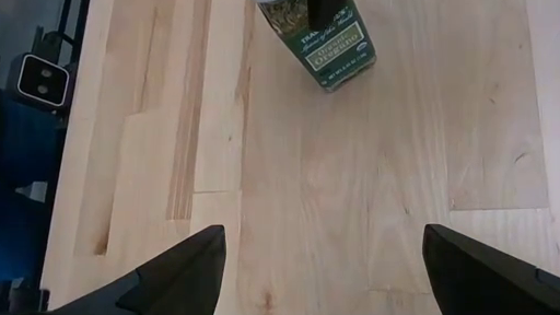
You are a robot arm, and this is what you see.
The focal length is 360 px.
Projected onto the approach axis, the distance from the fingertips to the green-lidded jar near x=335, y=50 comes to 120 mm.
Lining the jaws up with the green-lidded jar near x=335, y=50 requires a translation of 15 mm to the right and 53 mm up.
